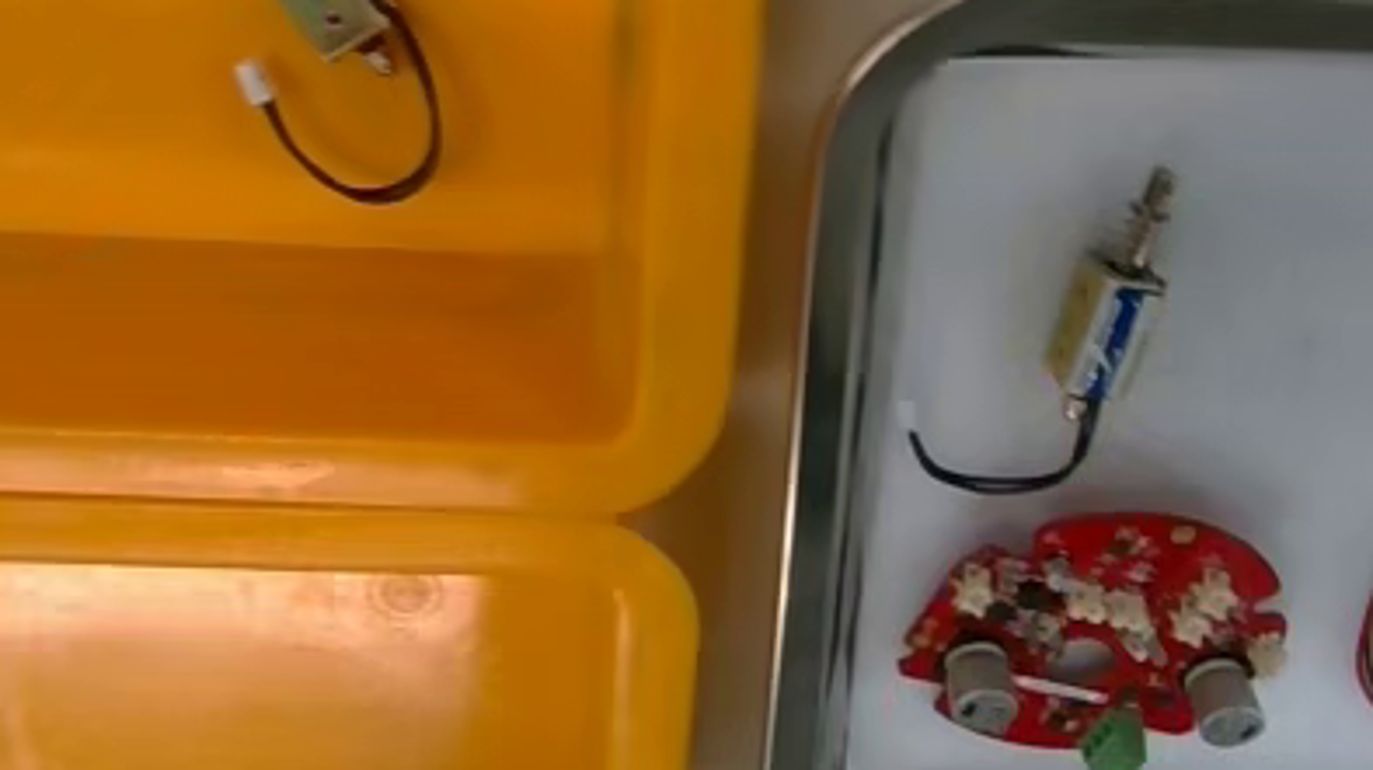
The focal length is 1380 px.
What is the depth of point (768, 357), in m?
0.32
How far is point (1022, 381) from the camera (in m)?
0.32
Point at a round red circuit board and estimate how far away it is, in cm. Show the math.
Location: (1075, 621)
Opposite edges: (905, 649), (1272, 608)
Size in the image = sqrt((1272 - 905)**2 + (649 - 608)**2) = 369 px
Actual size ~ 9.2 cm
Depth = focal length * actual size / size in the image = 1380 * 9.2 / 369 = 34.4 cm
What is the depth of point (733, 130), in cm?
22.1
